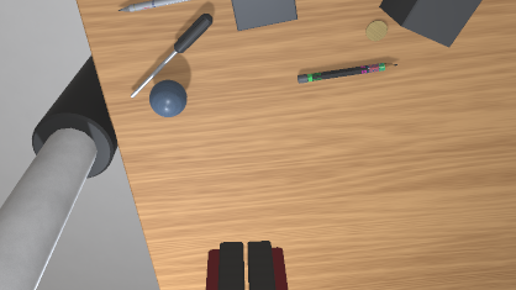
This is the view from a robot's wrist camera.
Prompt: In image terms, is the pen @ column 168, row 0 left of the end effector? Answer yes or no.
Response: Yes

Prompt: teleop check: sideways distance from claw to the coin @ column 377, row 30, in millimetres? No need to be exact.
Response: Right: 144 mm

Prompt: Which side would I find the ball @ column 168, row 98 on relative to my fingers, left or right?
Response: Left

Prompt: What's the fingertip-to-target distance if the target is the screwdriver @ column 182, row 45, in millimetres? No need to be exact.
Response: 329 mm

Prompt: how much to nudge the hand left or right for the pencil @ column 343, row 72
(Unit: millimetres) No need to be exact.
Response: Right: 113 mm

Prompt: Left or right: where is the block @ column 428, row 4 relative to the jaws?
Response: Right

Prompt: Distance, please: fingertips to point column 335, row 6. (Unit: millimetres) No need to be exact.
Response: 349 mm

